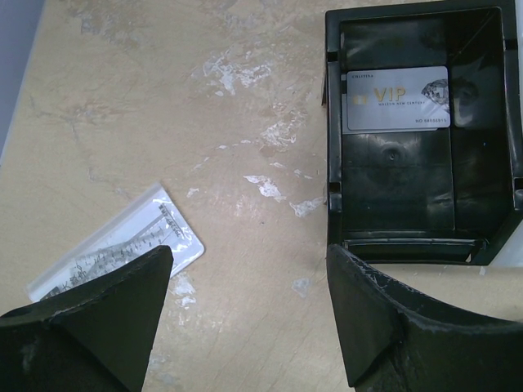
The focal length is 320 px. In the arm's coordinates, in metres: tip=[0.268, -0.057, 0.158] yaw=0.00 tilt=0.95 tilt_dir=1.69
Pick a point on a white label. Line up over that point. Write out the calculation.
White label: pixel (123, 245)
Where the gripper would land: (279, 243)
Gap right in the image ≈ -0.150 m
Gap up in the image ≈ -0.003 m
Image right, in the arm's axes = (cos(yaw), sin(yaw)) = (cos(0.00), sin(0.00)) = (1.000, 0.000)
Image up, in the arm's axes = (-sin(yaw), cos(yaw)) = (0.000, 1.000)
Move = gap right × image right + gap up × image up = -0.150 × (1.000, 0.000) + (-0.003) × (0.000, 1.000) = (-0.150, -0.003) m
Goal = tip + move = (0.268, -0.057) + (-0.150, -0.003) = (0.118, -0.060) m
Length of the move = √((-0.150)² + (-0.003)²) = 0.150 m
Lined up before the move (within 0.02 m)? 0.150 ≥ 0.02, so no
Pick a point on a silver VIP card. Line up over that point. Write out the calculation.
Silver VIP card: pixel (397, 98)
Where the gripper would land: (279, 243)
Gap right in the image ≈ 0.105 m
Gap up in the image ≈ 0.126 m
Image right, in the arm's axes = (cos(yaw), sin(yaw)) = (cos(0.00), sin(0.00)) = (1.000, 0.000)
Image up, in the arm's axes = (-sin(yaw), cos(yaw)) = (0.000, 1.000)
Move = gap right × image right + gap up × image up = 0.105 × (1.000, 0.000) + 0.126 × (0.000, 1.000) = (0.105, 0.126) m
Goal = tip + move = (0.268, -0.057) + (0.105, 0.126) = (0.373, 0.069) m
Length of the move = √(0.105² + 0.126²) = 0.164 m
Lined up before the move (within 0.02 m)? 0.164 ≥ 0.02, so no
